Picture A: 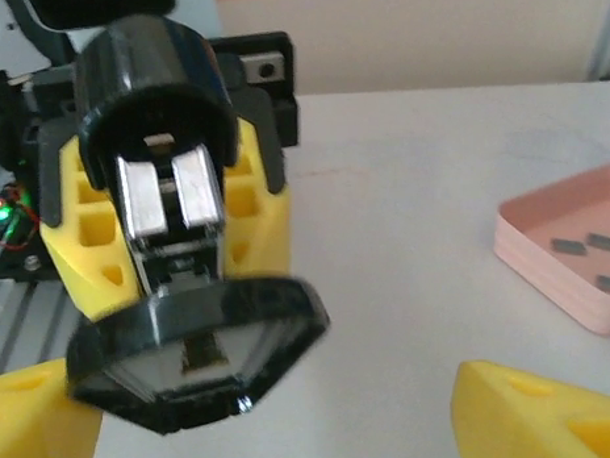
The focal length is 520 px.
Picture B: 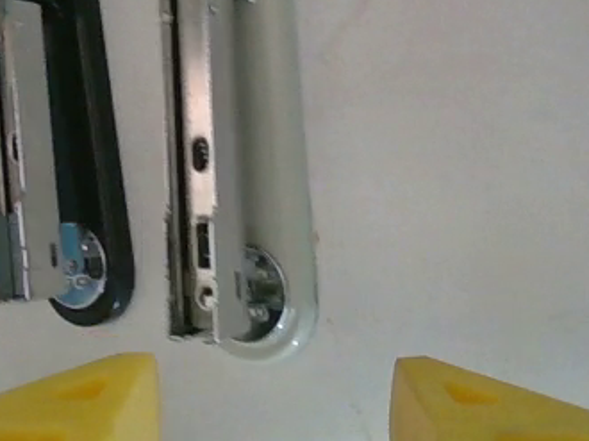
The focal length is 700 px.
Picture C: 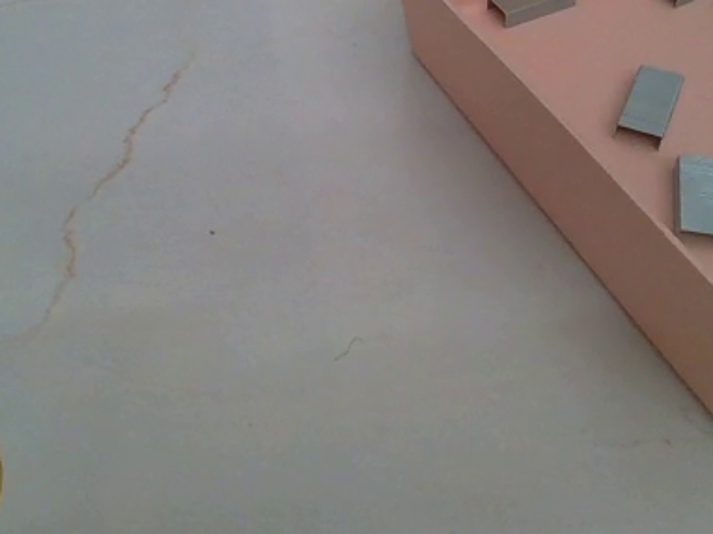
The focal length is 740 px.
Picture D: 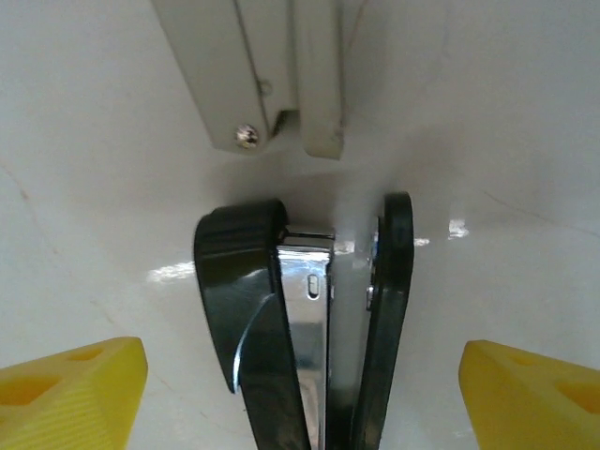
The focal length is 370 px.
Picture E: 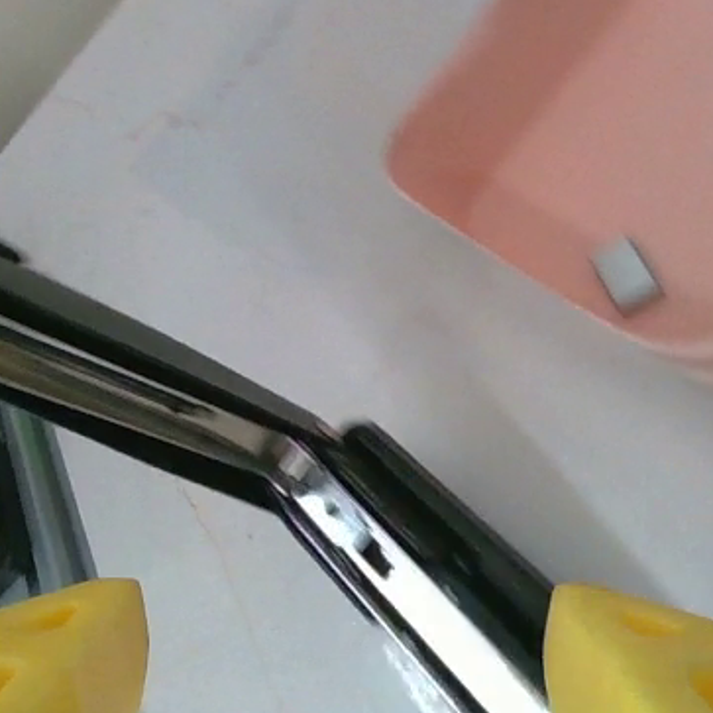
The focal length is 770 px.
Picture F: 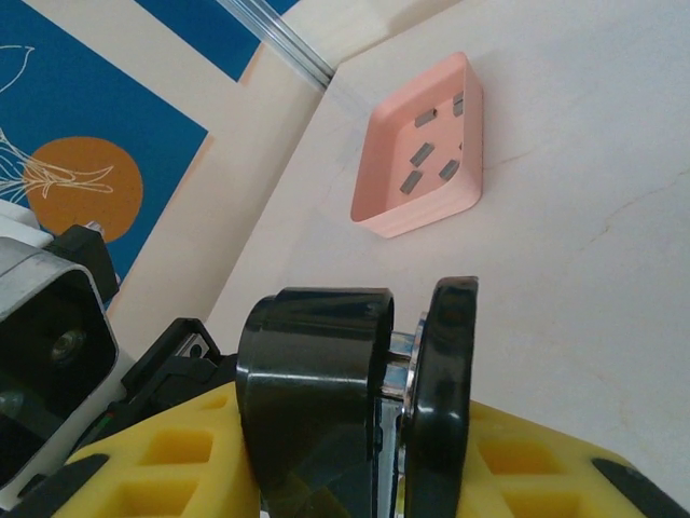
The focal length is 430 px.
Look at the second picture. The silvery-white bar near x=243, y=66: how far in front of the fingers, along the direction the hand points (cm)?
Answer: 11.9 centimeters from the fingertips.
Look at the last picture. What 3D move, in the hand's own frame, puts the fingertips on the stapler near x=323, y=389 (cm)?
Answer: Move the gripper 0.4 centimeters to the left, 2.5 centimeters up and 1.9 centimeters back.
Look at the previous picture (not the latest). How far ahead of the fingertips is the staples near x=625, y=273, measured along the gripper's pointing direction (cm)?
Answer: About 13.3 centimeters.
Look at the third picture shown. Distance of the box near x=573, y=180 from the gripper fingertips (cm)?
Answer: 9.1 centimeters in a straight line.
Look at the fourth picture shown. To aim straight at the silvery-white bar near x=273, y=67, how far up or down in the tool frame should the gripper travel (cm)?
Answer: Moving 6.7 centimeters up aligns it.
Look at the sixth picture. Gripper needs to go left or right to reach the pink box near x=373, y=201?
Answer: The answer is right.
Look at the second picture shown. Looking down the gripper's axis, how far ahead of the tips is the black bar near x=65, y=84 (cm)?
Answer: Around 14.6 centimeters forward.
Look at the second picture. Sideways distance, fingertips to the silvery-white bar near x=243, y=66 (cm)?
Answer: I'd say 0.9 centimeters to the left.
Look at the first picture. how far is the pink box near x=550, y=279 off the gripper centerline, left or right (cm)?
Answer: Should be 21.4 centimeters to the right.
